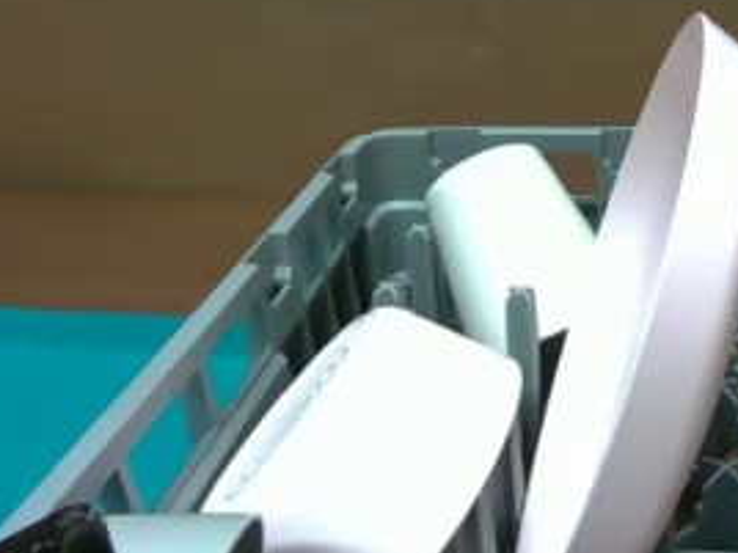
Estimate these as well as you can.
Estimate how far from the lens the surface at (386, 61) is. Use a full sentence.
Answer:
The estimated depth of the surface at (386, 61) from the camera is 617 mm.
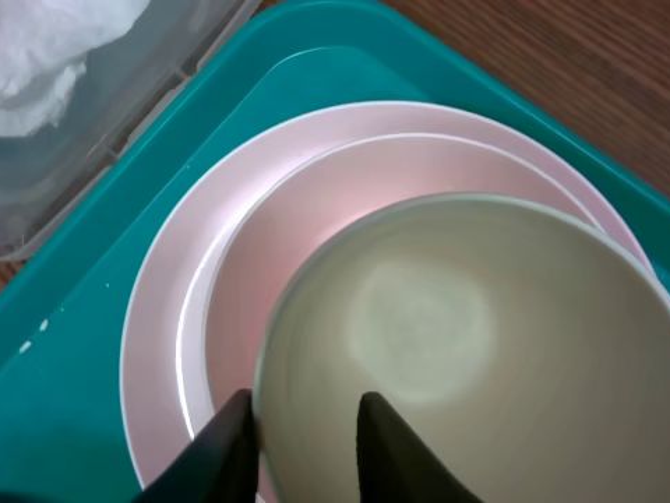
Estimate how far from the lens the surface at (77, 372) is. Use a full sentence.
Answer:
The estimated depth of the surface at (77, 372) from the camera is 180 mm.
